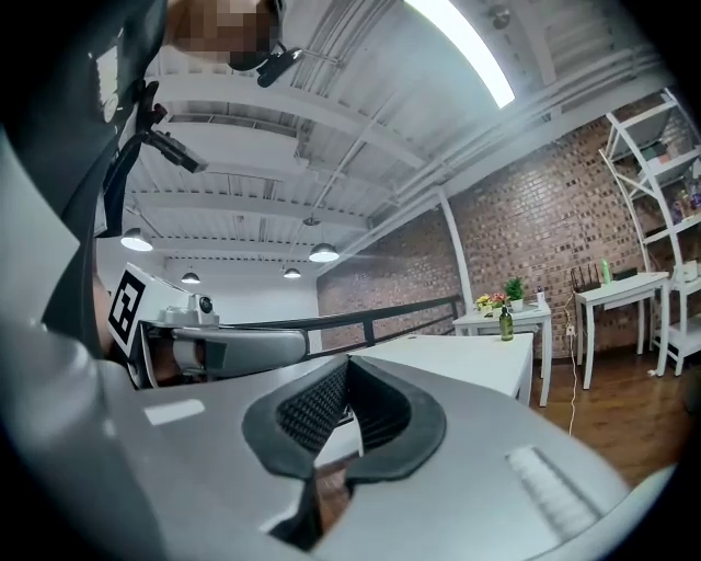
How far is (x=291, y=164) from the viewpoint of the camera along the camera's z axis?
1.837m

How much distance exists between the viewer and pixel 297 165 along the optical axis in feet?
6.119

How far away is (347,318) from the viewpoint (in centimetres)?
98.7
